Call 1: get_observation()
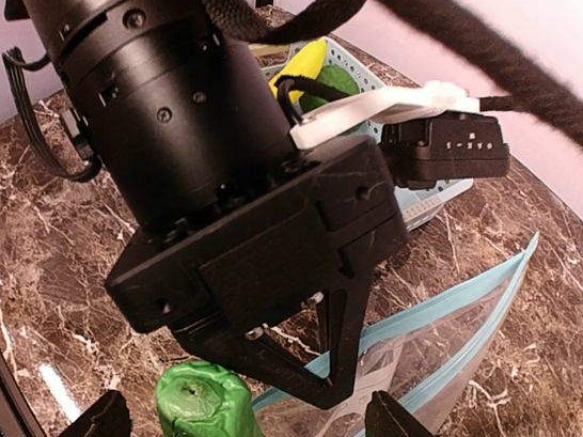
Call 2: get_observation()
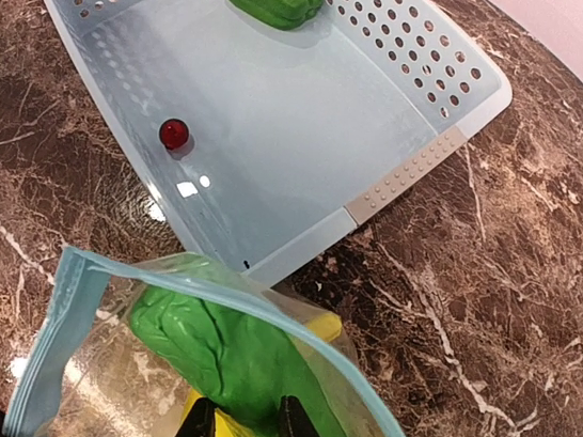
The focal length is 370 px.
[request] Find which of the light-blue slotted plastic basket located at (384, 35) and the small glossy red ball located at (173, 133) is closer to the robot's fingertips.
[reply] small glossy red ball
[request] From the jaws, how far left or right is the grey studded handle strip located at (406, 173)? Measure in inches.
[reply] 2.8 to the right
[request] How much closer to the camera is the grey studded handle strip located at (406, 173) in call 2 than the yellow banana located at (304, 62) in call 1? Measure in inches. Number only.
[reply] 9.8
